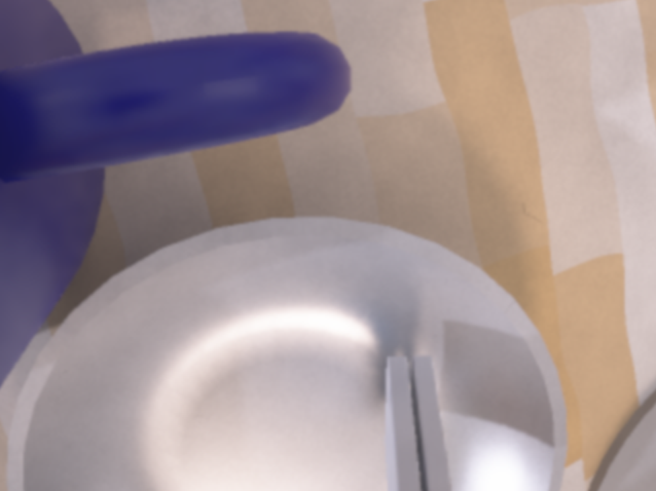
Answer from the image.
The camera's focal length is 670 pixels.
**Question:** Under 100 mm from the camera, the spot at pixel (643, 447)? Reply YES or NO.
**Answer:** NO.

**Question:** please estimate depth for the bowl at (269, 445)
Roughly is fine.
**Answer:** 135 mm.

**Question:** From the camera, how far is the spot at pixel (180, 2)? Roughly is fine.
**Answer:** 118 mm.

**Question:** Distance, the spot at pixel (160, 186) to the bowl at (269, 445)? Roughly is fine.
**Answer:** 57 mm.

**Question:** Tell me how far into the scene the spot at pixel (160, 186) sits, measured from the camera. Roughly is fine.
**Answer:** 124 mm.

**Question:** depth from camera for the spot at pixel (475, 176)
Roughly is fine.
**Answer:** 136 mm.

